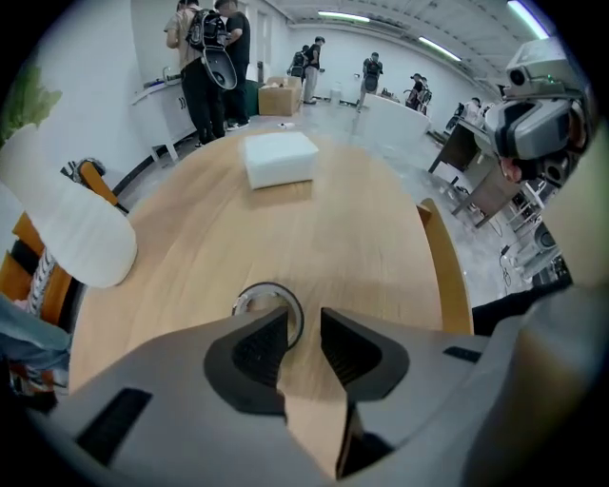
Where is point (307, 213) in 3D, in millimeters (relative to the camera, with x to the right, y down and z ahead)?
(4, -34, 181)

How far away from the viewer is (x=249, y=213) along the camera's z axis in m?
0.17

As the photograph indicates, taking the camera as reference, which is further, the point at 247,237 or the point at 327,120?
the point at 327,120

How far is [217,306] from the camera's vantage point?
11.4 cm

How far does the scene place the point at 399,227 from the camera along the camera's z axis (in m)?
0.18

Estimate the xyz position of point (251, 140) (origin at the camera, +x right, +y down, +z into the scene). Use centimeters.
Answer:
(-7.9, -15.0, 18.3)

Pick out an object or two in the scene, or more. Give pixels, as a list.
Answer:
- ring [255,294]

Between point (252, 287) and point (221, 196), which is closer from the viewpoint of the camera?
point (252, 287)

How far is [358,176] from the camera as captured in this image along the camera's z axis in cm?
24.1

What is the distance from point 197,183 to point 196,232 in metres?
0.11

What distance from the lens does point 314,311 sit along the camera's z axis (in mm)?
121

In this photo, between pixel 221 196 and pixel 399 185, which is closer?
pixel 221 196

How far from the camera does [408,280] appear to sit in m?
0.14

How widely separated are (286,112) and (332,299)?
9.197 ft

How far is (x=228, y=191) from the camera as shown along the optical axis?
19.3 centimetres

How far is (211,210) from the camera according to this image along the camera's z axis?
172mm

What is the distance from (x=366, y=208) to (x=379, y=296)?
0.402 feet

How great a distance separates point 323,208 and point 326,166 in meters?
0.11
